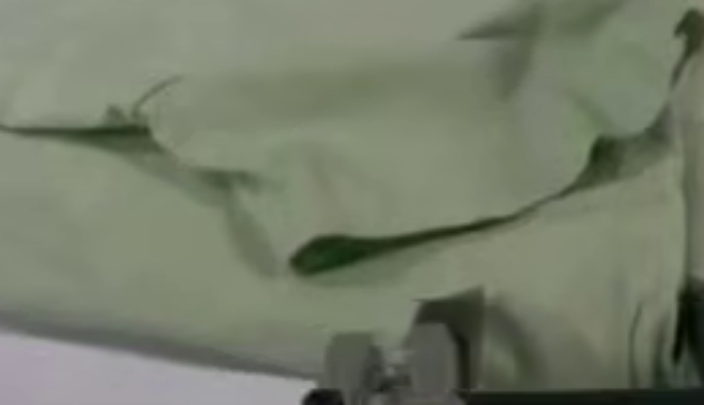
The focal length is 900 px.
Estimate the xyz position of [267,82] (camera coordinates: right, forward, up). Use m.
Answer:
(-0.029, 0.339, 0.043)

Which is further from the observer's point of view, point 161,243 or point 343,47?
point 343,47

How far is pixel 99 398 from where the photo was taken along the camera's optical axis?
10.02 inches

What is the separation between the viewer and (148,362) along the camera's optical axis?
261mm

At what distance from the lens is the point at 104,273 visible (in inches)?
11.29

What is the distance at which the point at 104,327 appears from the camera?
27.2 cm

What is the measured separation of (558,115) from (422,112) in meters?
0.05

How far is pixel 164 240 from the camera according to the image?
29.5 centimetres

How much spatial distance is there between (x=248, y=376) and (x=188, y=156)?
93mm

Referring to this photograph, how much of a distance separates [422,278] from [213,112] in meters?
0.11

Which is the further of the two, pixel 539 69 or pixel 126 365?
pixel 539 69

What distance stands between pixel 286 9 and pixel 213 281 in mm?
164

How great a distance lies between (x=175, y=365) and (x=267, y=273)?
0.119 ft

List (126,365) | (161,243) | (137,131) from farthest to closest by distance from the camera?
1. (137,131)
2. (161,243)
3. (126,365)

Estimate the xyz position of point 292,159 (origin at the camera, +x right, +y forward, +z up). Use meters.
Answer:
(-0.018, 0.307, 0.014)

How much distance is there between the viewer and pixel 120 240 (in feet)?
0.97

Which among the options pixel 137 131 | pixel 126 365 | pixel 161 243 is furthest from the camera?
pixel 137 131

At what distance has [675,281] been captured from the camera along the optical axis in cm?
24.7

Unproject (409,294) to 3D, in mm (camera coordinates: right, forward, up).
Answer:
(17, 269, -27)

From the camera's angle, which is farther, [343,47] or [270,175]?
[343,47]

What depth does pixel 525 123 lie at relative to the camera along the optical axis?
12.02 inches

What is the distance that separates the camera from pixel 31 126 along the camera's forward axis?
349mm

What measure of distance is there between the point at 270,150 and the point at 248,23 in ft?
0.34
